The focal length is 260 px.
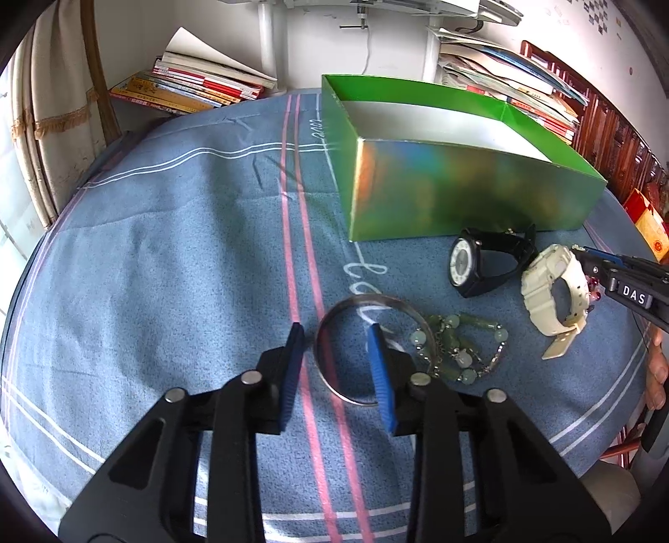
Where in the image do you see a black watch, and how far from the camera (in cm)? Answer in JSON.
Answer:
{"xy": [480, 262], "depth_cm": 12.7}

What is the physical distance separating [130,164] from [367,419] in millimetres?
420

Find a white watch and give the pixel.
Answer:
(551,292)

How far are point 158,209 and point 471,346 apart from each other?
270mm

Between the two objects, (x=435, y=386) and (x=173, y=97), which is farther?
(x=173, y=97)

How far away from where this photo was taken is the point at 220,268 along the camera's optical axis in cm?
15.5

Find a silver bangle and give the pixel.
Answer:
[334, 380]

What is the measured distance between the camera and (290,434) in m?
0.097

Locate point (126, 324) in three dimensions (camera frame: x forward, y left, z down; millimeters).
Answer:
(125, 137, 39)

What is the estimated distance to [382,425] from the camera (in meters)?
0.102

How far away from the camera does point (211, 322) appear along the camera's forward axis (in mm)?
131

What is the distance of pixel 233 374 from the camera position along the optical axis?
11.4 centimetres

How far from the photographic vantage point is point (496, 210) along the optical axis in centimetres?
15.7

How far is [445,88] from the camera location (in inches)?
9.80

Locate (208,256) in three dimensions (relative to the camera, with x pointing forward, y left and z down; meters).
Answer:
(0.161, 0.086, -0.006)

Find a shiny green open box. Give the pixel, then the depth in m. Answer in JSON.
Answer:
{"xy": [460, 196], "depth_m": 0.143}

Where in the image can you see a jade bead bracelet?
(455, 346)

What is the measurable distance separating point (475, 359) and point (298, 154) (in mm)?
238

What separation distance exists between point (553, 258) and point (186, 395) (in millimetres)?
197

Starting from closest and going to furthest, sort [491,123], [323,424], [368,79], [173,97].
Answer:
[323,424], [368,79], [491,123], [173,97]

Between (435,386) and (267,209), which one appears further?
(267,209)

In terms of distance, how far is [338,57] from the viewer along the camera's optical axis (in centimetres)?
43.9
